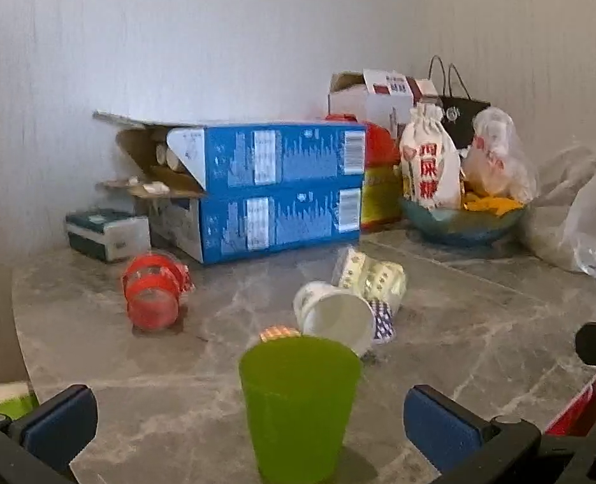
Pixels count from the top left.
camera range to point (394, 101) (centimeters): 104.7
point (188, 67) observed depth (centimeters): 86.7
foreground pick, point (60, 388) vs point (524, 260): point (60, 388)
